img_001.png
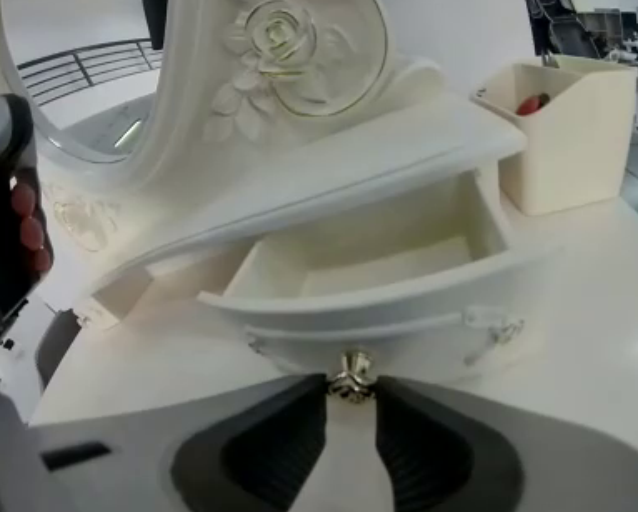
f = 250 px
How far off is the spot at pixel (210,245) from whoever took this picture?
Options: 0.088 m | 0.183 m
0.183 m
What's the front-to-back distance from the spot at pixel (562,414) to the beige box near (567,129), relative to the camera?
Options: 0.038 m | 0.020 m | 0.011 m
0.038 m
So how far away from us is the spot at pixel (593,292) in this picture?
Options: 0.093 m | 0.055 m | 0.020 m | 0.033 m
0.093 m
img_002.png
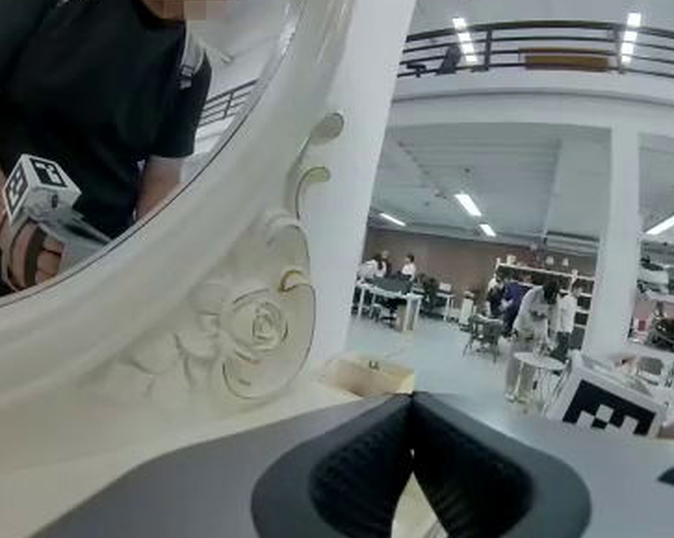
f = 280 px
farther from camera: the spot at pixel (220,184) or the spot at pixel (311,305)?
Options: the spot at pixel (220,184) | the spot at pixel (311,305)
the spot at pixel (311,305)
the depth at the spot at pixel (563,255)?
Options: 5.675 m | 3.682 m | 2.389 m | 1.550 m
3.682 m
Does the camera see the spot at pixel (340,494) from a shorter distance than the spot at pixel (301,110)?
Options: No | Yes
Yes
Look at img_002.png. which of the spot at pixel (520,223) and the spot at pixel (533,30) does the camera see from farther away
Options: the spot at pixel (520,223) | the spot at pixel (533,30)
the spot at pixel (520,223)
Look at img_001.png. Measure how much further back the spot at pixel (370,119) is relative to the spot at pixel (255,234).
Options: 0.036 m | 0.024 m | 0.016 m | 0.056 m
0.056 m
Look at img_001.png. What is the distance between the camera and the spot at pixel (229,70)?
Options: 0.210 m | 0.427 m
0.210 m
